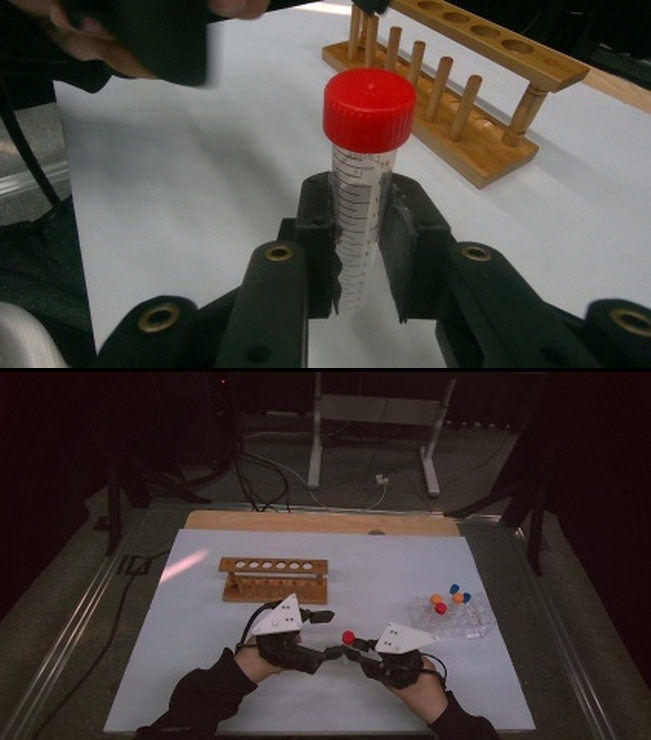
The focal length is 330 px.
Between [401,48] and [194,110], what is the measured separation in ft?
0.86

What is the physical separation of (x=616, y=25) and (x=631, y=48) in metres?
0.15

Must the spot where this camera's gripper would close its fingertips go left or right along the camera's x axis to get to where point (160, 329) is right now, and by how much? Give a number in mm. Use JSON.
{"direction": "left", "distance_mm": 35}

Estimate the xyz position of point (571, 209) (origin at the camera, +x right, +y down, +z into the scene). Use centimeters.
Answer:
(18.6, 1.9, 25.0)

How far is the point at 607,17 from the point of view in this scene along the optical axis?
1368 millimetres

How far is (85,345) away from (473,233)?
0.27m

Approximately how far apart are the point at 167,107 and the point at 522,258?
12.97 inches

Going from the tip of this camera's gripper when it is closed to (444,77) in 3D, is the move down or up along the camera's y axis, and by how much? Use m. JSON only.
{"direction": "up", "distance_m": 0.090}

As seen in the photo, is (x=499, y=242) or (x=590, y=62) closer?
(x=499, y=242)

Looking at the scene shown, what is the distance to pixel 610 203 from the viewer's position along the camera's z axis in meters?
0.26

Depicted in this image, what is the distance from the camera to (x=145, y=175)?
265 mm

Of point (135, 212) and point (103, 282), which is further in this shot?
point (135, 212)

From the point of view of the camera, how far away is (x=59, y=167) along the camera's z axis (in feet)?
3.70

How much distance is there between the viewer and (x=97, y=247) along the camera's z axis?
220 mm

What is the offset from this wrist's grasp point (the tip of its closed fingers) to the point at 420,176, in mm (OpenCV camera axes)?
(68, -12, 157)

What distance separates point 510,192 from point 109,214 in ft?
0.99

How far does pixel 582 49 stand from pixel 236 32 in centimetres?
163.3

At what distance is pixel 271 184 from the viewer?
261 mm

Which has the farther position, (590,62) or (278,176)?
(590,62)

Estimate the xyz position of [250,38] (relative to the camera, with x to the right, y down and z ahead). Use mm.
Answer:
(-96, -188, 431)

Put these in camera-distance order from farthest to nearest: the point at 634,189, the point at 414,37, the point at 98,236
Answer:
the point at 414,37 → the point at 634,189 → the point at 98,236

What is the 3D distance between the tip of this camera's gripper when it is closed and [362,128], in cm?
4.9

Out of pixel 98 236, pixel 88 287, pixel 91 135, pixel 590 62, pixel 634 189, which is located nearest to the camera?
pixel 88 287

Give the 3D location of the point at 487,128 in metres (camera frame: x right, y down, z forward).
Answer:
(0.142, -0.049, 0.291)

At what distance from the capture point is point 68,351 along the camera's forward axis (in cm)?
21.5

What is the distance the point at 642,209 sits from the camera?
0.823 feet

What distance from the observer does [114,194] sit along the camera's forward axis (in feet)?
0.83
